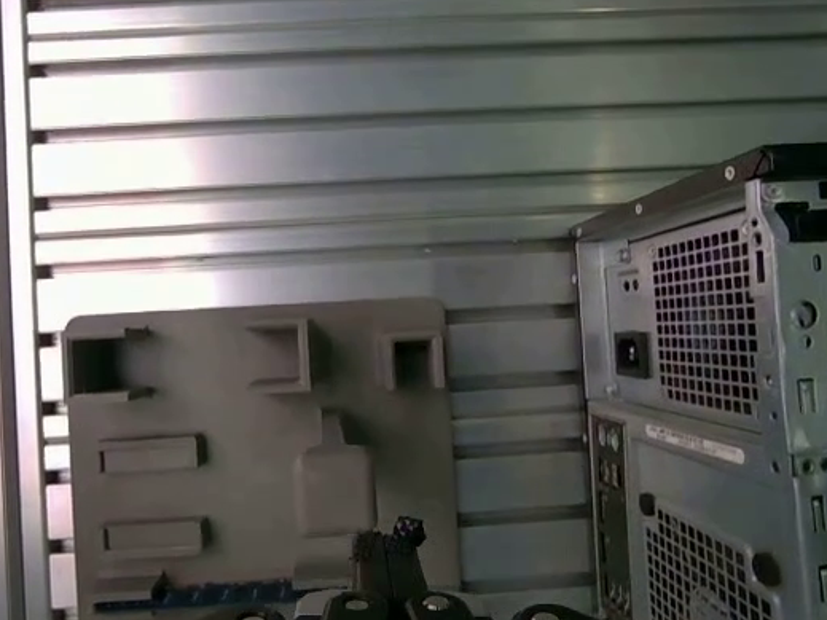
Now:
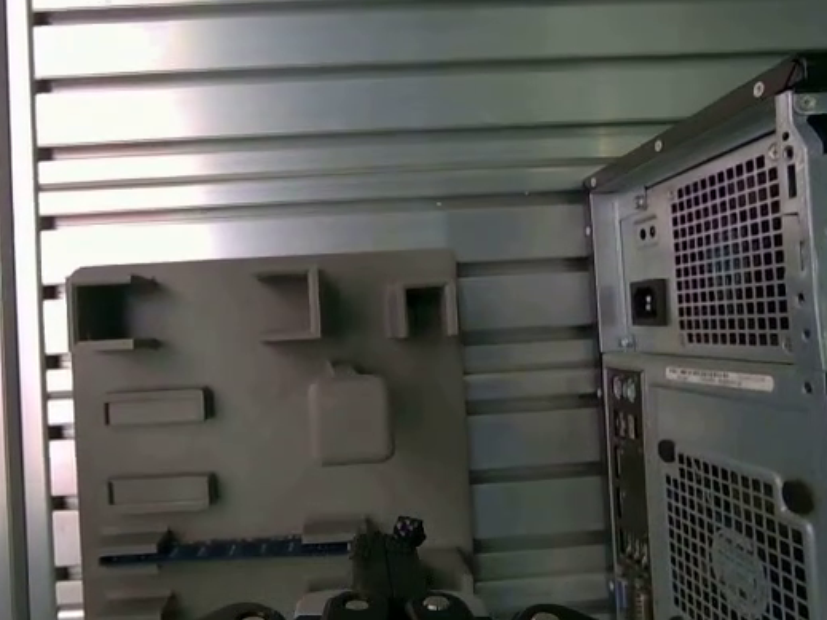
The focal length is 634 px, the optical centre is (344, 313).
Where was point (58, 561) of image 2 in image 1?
[55, 603]
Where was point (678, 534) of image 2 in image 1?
[657, 587]
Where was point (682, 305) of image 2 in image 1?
[663, 361]
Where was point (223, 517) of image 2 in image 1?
[216, 561]
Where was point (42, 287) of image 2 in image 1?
[38, 334]
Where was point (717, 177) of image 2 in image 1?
[695, 243]
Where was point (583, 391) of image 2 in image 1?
[569, 435]
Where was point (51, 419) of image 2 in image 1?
[48, 464]
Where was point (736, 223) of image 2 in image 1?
[713, 291]
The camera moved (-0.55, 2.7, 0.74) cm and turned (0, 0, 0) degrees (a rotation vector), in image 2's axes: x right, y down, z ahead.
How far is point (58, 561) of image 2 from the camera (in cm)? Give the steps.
Match in image 1: (55, 603)
Lens distortion: small
Without the rotation = (55, 603) rotated by (0, 0, 0) degrees = (55, 603)
Parallax in y = 603 - 561 = 42 px
Pixels from centre = 603 - 313 = 290 px
Depth = (focal length * move down - pixels from centre * move ahead) / parallax = (634 * 2.7 - 290 * 0.74) / 42 = (1711.8 - 214.6) / 42 = 1497.2 / 42 = 35.6 cm
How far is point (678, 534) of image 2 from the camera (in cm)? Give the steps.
Match in image 1: (657, 587)
Lens distortion: small
Without the rotation = (657, 587) rotated by (0, 0, 0) degrees = (657, 587)
Parallax in y = 587 - 534 = 53 px
Pixels from centre = 587 - 313 = 274 px
Depth = (focal length * move down - pixels from centre * move ahead) / parallax = (634 * 2.7 - 274 * 0.74) / 53 = (1711.8 - 202.76) / 53 = 1509.04 / 53 = 28.5 cm
